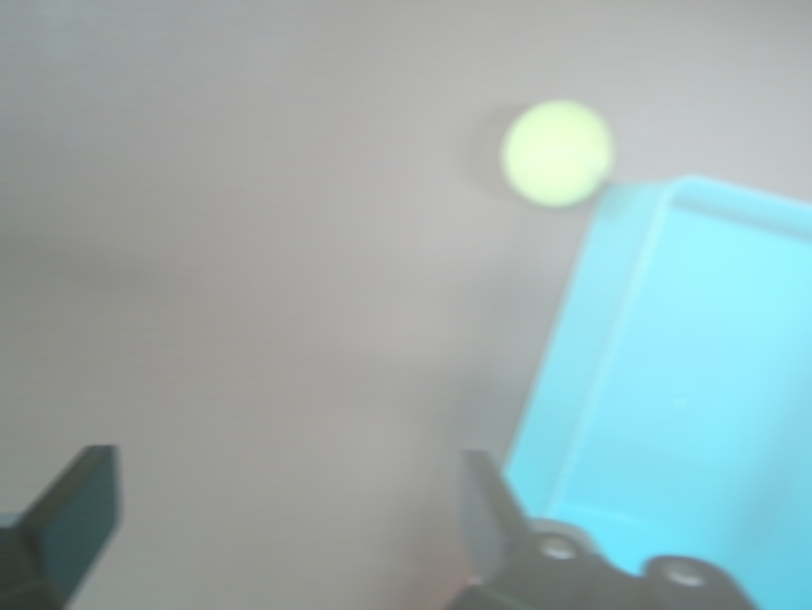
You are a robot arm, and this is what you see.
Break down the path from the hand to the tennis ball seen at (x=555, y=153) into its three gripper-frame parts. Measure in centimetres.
right: 15cm, up: 10cm and forward: 20cm

